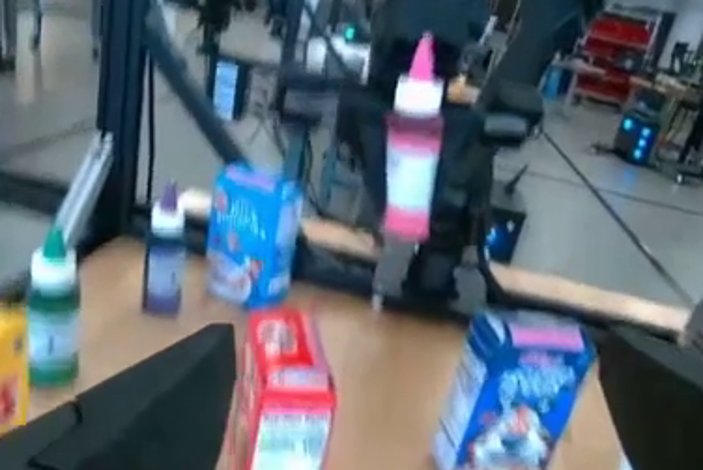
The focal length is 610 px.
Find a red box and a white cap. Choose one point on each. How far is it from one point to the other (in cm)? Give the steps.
Red box: at (285, 403), depth ≈ 29.6 cm
White cap: at (417, 92), depth ≈ 36.3 cm
Difference in the image plane ≈ 18.3 cm
Depth difference = 36.3 − 29.6 = 6.7 cm
Total distance = √(difference in the image plane² + depth difference²) = √(18.3² + 6.7²) = 19.5 cm
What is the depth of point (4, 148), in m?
3.01
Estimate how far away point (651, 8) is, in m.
4.99
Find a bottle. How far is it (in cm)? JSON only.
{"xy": [53, 302], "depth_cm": 40.7}
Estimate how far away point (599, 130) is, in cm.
539.6
